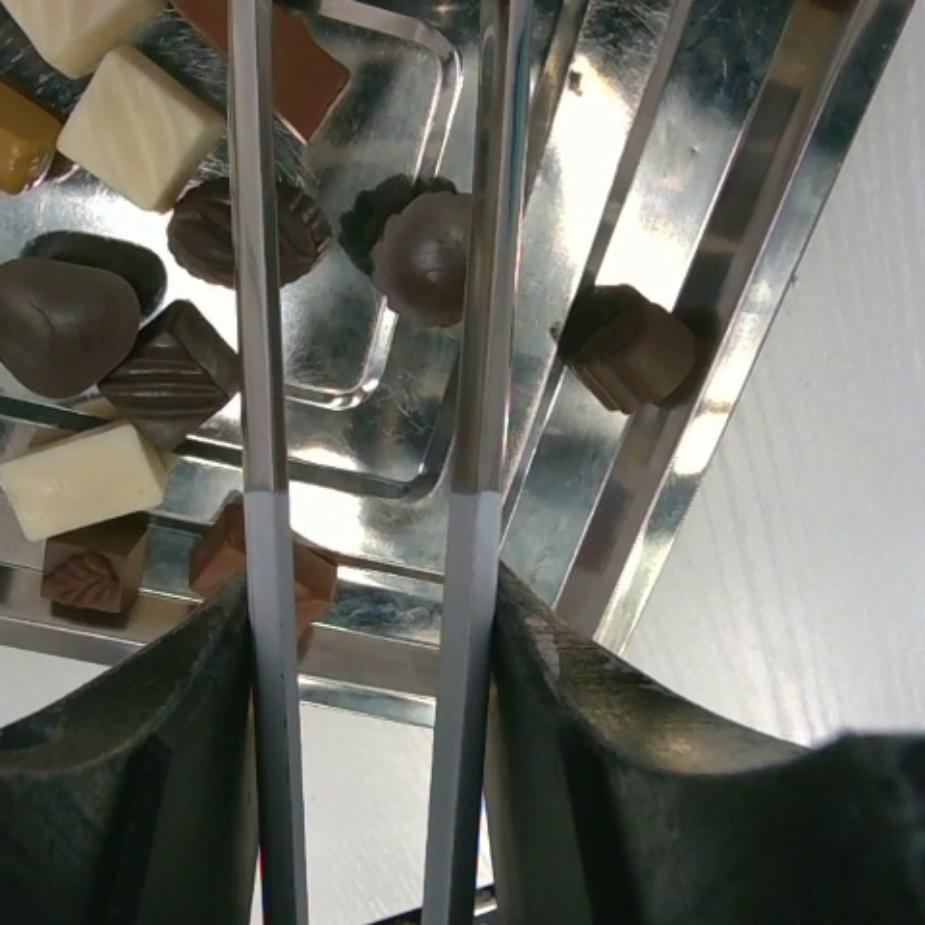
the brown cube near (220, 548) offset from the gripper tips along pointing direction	3.7 cm
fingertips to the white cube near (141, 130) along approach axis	7.9 cm
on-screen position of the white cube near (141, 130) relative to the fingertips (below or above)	Above
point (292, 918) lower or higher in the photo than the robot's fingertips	Lower
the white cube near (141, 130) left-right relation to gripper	Left
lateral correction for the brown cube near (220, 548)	Left
